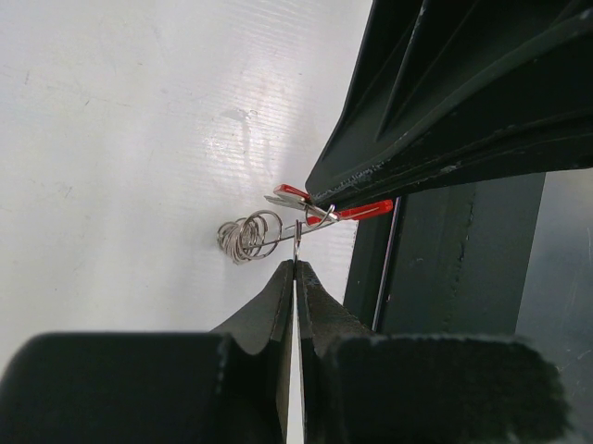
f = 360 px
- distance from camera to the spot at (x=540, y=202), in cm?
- 33cm
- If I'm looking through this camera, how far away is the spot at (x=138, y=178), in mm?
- 277mm
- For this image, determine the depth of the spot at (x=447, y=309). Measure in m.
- 0.32m
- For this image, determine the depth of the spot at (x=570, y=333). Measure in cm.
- 34cm
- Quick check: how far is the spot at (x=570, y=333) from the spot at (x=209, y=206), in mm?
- 354mm
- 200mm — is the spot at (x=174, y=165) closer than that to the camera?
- no
